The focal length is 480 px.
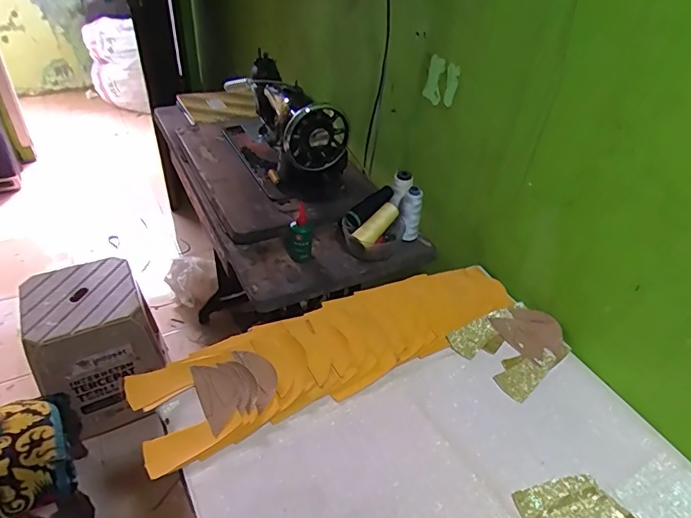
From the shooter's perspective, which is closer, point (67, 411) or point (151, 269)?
point (67, 411)

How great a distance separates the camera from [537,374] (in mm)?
753

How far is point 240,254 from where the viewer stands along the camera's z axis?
963 mm

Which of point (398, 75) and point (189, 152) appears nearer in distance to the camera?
point (398, 75)

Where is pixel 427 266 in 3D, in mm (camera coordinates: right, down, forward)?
(166, 16, 977)

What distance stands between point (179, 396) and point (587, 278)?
2.067 ft

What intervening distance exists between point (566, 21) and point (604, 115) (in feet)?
0.460

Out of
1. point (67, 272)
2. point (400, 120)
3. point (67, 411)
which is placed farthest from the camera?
point (67, 272)

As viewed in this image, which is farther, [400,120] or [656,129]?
[400,120]

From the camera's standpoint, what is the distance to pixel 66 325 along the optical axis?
1237 mm

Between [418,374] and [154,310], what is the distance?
4.683ft

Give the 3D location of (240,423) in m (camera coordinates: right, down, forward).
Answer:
(-0.142, 0.223, 0.654)

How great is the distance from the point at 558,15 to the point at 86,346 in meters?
1.258

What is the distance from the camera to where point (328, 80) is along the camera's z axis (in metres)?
1.309

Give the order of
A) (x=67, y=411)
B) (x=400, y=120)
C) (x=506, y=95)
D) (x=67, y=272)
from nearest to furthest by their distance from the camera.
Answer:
(x=506, y=95)
(x=400, y=120)
(x=67, y=411)
(x=67, y=272)

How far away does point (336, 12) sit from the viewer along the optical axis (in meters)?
1.239

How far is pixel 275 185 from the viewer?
3.684ft

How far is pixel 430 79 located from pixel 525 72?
249mm

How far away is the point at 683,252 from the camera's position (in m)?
0.597

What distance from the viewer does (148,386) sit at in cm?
67.3

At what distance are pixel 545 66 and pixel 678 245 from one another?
1.033 feet

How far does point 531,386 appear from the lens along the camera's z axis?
73.9cm

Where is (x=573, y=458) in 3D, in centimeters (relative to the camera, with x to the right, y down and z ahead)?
(30.7, 26.8, 64.2)
